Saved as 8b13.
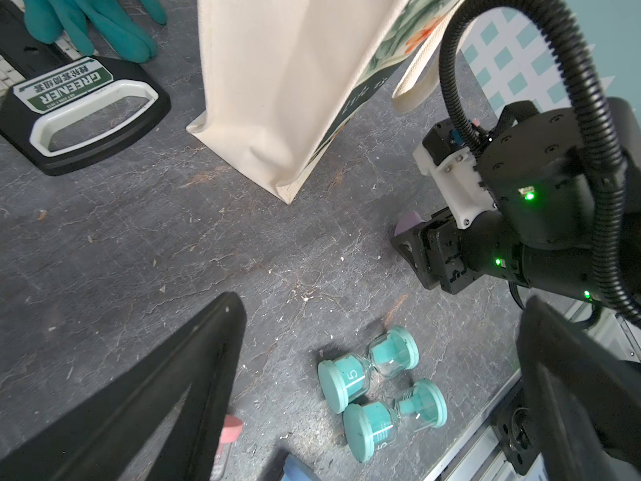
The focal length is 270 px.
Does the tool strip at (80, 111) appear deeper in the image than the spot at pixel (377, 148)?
nope
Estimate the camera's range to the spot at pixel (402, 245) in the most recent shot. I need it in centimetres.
around 28.1 centimetres
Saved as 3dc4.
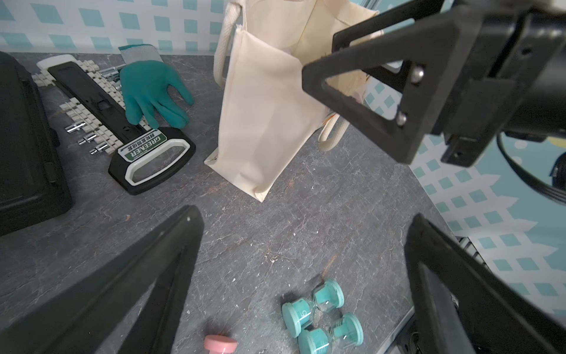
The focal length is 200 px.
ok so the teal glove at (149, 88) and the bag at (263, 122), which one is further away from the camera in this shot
the teal glove
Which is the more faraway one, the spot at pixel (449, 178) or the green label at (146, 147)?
the spot at pixel (449, 178)
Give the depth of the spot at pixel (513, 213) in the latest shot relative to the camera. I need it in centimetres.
around 50.5 centimetres
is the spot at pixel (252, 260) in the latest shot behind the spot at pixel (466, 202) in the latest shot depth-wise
nope
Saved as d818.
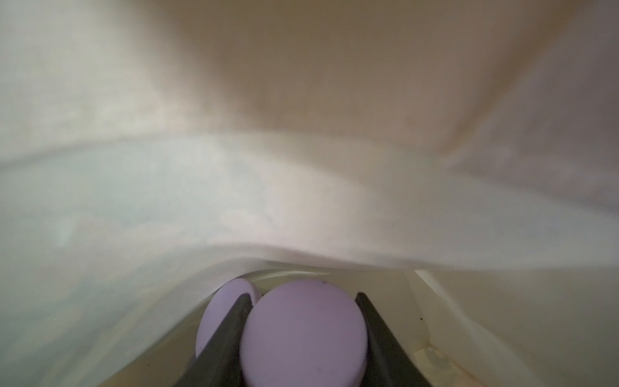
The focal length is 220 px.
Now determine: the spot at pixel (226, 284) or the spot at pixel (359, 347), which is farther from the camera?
the spot at pixel (226, 284)
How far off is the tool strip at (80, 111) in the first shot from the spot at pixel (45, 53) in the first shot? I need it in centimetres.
around 6.6 centimetres
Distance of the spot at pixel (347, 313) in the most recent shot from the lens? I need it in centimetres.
around 7.6 centimetres
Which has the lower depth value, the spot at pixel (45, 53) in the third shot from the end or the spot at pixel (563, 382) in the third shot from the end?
the spot at pixel (563, 382) in the third shot from the end
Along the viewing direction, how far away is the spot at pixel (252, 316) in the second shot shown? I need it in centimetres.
around 31.5 centimetres
